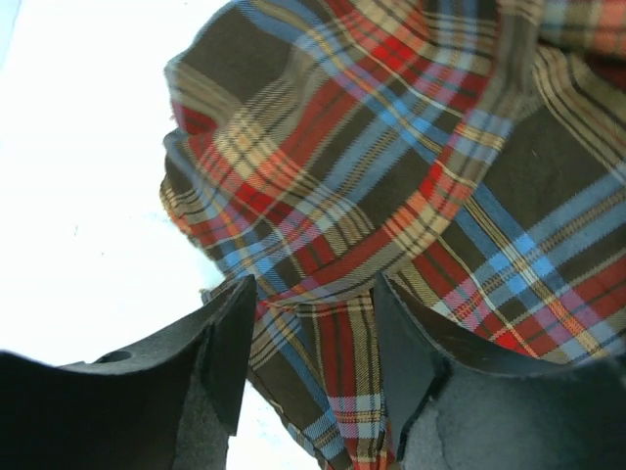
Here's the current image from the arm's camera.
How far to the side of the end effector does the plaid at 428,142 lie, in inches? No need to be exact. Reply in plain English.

For the fingers to line up with the plaid at 428,142, the hand should shift 2 in to the right.

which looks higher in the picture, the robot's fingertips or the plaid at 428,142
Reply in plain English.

In the picture, the plaid at 428,142 appears higher than the robot's fingertips.

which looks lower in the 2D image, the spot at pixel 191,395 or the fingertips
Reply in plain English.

In the 2D image, the spot at pixel 191,395 appears lower than the fingertips.

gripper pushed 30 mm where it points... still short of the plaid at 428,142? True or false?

True.

